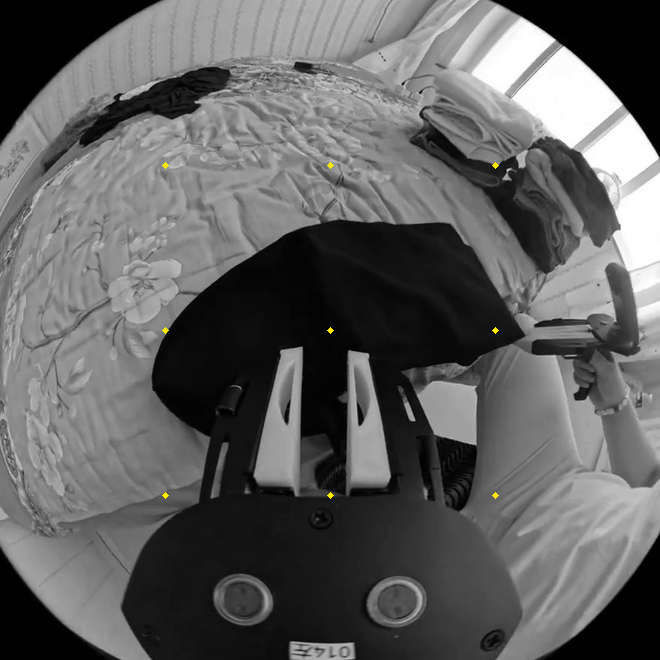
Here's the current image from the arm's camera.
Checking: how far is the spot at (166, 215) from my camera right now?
228mm
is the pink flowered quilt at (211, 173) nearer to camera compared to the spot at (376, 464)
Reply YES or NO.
NO
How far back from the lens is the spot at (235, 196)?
266mm
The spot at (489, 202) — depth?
451mm
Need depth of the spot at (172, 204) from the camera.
236mm
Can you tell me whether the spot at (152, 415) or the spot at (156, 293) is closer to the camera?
the spot at (152, 415)
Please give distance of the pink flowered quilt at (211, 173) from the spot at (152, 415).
362mm
